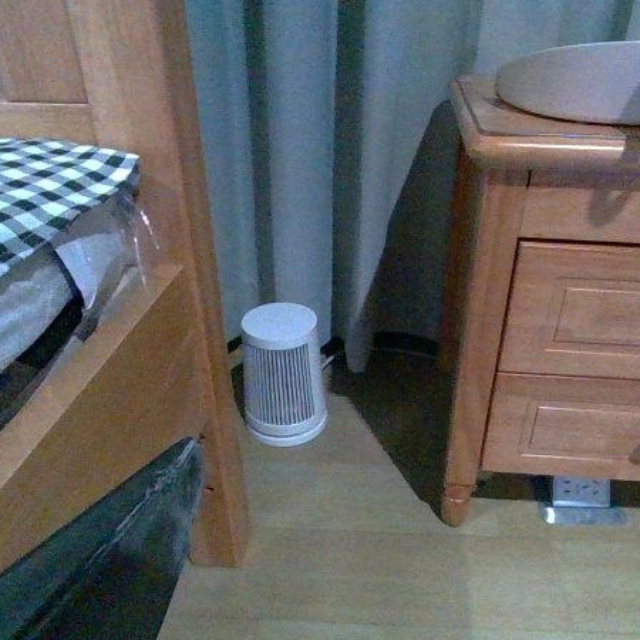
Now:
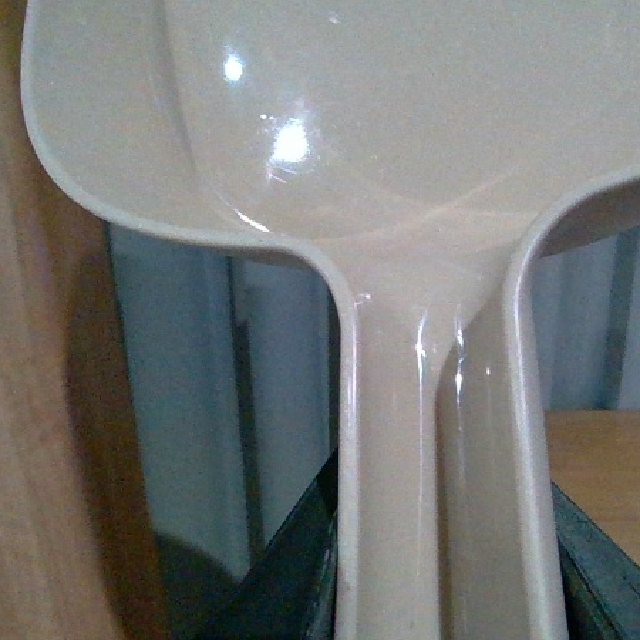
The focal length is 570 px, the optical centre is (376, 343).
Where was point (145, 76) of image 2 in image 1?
out of view
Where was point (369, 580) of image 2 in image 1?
moved
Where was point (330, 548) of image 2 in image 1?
on the gripper
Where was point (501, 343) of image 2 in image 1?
moved
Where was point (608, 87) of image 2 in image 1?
out of view
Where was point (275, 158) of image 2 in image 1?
out of view
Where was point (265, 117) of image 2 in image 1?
out of view
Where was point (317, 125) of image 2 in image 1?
out of view
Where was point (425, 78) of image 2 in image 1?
out of view
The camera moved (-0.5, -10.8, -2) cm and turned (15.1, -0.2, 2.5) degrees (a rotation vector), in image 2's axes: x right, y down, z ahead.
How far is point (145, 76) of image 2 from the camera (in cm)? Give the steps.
Match in image 1: out of view, so can't triangulate
Depth by eye ~ 19.1 cm
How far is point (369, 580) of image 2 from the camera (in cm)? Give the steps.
Match in image 1: it moved, so can't triangulate
Depth by eye ~ 7.5 cm
